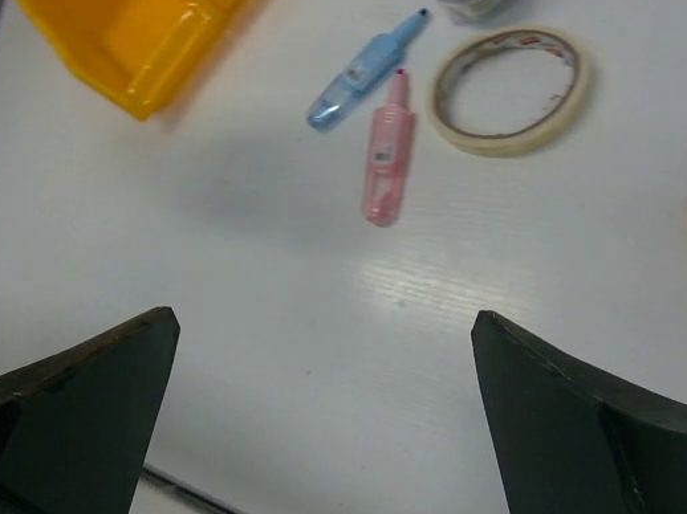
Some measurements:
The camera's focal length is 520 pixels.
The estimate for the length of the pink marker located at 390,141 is 4.5 inches.
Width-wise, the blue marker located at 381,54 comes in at 1.0 inches.
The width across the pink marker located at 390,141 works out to 1.1 inches.
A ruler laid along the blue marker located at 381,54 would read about 4.6 inches.
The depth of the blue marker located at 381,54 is 14.8 inches.
